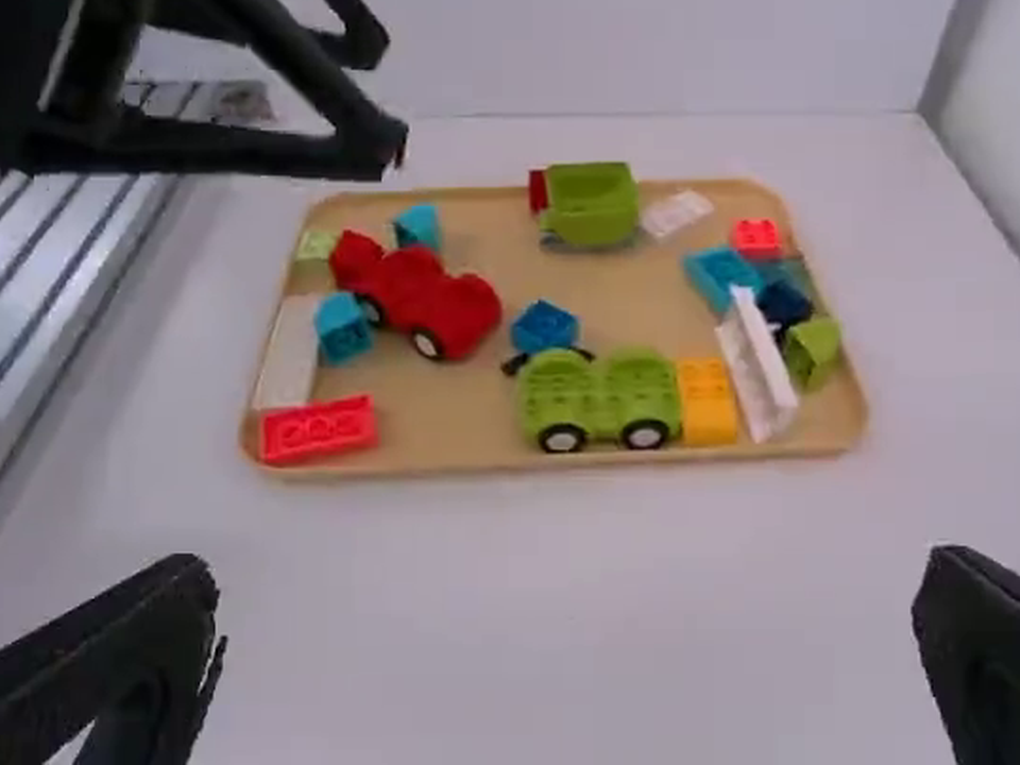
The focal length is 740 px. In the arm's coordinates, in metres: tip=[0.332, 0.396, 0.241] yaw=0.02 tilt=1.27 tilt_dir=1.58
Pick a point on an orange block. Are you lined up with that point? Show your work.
Orange block: pixel (709, 403)
Spot straight below the gripper: below the picture
Offset right in the picture ~ 0.089 m
Offset up in the picture ~ 0.241 m
Picture right, in the arm's axes = (cos(yaw), sin(yaw)) = (cos(0.02), sin(0.02)) = (1.000, 0.020)
Picture up, in the arm's axes = (-sin(yaw), cos(yaw)) = (-0.020, 1.000)
Move = offset right * picture right + offset up * picture up = 0.089 * (1.000, 0.020) + 0.241 * (-0.020, 1.000) = (0.084, 0.243) m
Goal = tip + move = (0.332, 0.396) + (0.084, 0.243) = (0.416, 0.639) m
Length of the move = sqrt(0.084**2 + 0.243**2) = 0.257 m
Lined up (within 0.02 m)? 0.257 >= 0.02, so no
